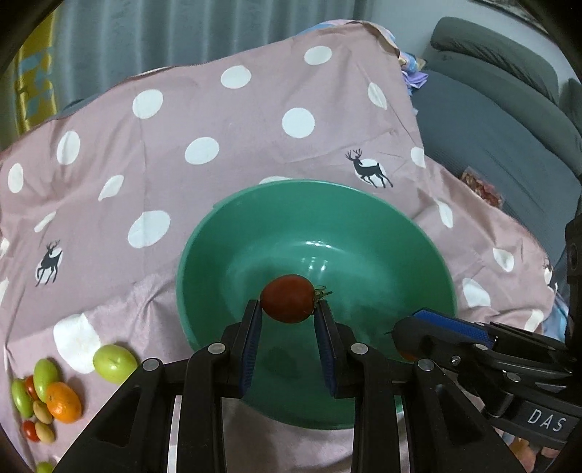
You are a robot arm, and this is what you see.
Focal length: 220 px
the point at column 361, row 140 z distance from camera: 41.0 centimeters.
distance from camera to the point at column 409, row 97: 40.3 centimeters.
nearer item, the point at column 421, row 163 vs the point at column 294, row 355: The point at column 294, row 355.
